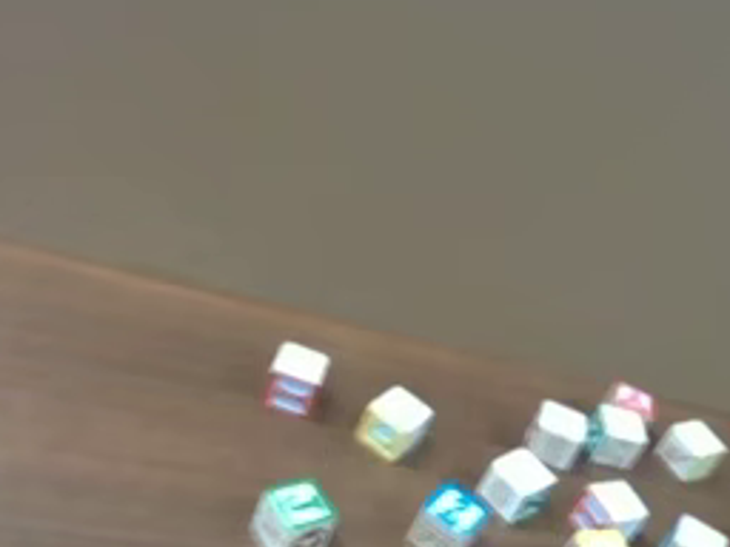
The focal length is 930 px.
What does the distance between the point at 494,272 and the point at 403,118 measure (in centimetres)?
13.4

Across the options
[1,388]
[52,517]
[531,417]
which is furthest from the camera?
[531,417]

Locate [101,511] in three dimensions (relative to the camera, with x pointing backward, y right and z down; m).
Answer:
(-0.474, -0.135, 0.123)

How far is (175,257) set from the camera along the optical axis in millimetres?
643

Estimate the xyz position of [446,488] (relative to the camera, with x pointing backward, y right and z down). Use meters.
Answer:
(-0.517, 0.047, 0.123)

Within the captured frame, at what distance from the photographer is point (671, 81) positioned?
0.571 meters

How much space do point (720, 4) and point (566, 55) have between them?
93 millimetres

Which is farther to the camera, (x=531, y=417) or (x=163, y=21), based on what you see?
(x=531, y=417)

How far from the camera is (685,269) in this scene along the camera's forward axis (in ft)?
2.129

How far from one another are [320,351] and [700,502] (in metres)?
0.284

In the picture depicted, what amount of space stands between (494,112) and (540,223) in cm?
8.9

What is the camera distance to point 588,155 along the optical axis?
0.599 metres

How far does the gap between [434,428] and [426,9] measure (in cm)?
26.1

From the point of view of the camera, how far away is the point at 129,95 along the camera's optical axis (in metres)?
0.579

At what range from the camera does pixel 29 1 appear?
0.547 m

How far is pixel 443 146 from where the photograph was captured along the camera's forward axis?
1.958ft

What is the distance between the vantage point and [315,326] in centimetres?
65.8

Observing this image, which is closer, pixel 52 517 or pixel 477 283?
pixel 52 517

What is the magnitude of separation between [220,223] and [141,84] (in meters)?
0.105

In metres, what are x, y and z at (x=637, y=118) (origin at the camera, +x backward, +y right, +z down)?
(-0.584, 0.173, -0.097)

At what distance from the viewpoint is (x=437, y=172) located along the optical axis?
607 millimetres

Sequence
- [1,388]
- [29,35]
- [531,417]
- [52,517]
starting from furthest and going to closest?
[531,417] → [29,35] → [1,388] → [52,517]

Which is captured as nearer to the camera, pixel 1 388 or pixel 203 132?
pixel 1 388
